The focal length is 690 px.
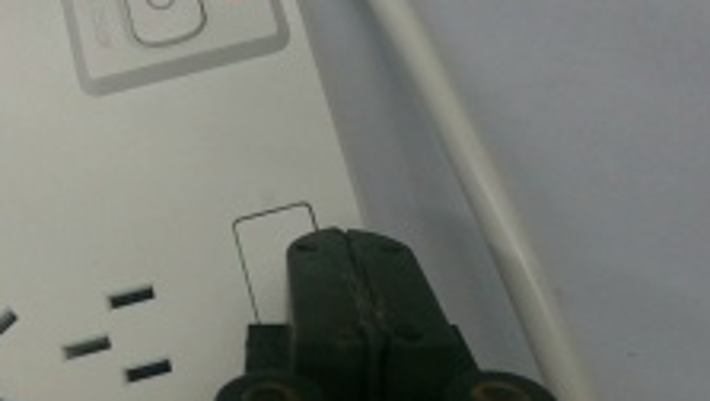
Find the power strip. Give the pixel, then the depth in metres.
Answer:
(87, 262), 0.114 metres

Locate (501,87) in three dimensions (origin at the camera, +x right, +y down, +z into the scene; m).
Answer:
(0.031, -0.024, 0.158)

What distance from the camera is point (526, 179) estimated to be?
0.499 feet

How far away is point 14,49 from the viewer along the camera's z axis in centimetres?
12.3

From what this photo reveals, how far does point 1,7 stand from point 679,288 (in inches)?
5.71

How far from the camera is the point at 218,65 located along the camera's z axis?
12.7cm

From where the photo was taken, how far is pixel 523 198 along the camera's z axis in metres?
0.151

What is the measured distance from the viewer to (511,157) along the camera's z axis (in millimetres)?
153

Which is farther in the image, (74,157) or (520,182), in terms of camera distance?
(520,182)

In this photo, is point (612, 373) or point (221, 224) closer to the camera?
point (221, 224)

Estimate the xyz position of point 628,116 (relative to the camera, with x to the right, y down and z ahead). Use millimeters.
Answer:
(59, -18, 158)

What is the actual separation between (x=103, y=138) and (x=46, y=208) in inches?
0.63

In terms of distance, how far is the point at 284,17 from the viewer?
130 millimetres

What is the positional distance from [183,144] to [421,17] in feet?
0.219

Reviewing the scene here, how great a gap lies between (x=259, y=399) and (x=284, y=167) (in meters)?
0.058

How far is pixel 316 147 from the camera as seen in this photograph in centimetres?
12.4

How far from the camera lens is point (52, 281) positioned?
113 millimetres
